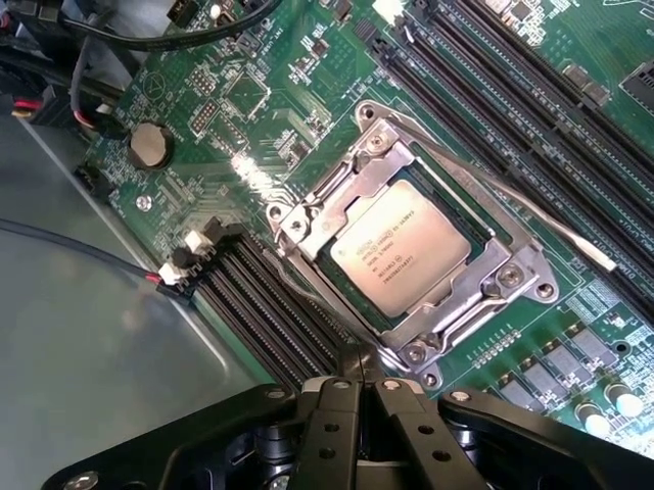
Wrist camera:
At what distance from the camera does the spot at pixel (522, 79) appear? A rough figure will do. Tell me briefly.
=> Around 138 millimeters.
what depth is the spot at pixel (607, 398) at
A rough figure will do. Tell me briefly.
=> That's 143 millimeters.
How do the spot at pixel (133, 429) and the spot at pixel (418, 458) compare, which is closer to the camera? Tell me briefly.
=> The spot at pixel (418, 458) is closest.
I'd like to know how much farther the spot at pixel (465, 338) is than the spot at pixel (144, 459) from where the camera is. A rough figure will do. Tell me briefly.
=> The spot at pixel (465, 338) is farther by 79 millimeters.
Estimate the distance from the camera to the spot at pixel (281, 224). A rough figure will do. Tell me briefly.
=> Approximately 170 millimeters.
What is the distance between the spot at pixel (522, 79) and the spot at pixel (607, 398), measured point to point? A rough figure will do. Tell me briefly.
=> Estimated: 118 millimeters.
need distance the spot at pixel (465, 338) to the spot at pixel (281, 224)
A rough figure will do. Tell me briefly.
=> That's roughly 87 millimeters.
